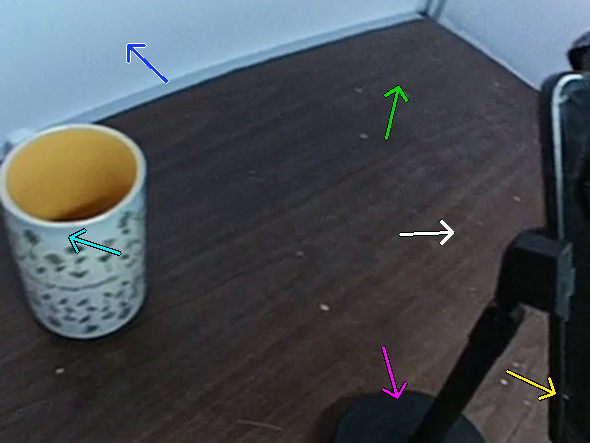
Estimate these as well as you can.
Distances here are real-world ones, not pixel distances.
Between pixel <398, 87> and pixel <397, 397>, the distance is 42.2 cm.
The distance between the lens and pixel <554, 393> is 19.4 cm.
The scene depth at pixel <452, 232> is 52.3 cm.
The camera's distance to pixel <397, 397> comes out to 36.7 cm.
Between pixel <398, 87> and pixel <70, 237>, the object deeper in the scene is pixel <398, 87>.
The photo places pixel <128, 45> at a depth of 55.3 cm.
